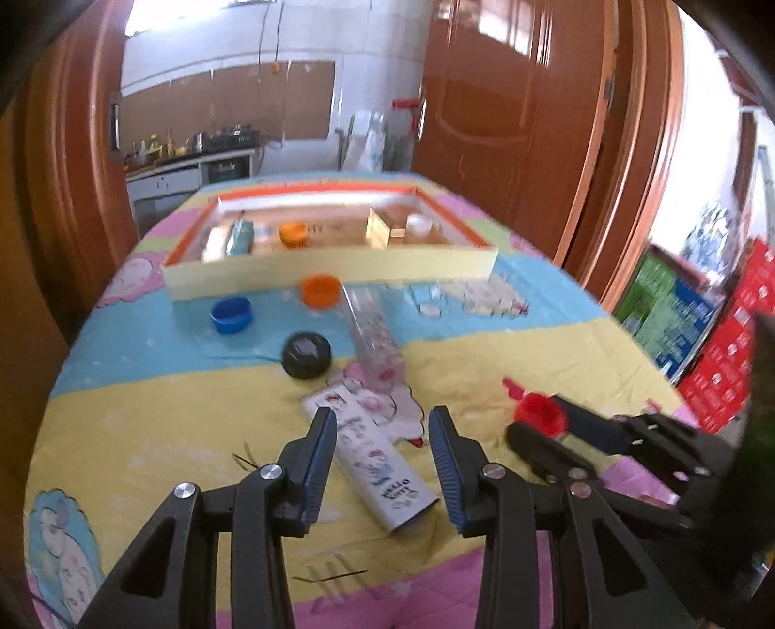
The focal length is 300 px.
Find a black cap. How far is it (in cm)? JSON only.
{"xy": [306, 354], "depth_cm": 16.4}
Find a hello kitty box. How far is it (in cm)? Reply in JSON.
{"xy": [373, 459], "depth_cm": 12.3}
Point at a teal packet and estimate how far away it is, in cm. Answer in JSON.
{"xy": [240, 237], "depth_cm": 26.5}
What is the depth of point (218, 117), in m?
1.425
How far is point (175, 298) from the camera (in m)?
0.201
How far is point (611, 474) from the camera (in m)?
0.127
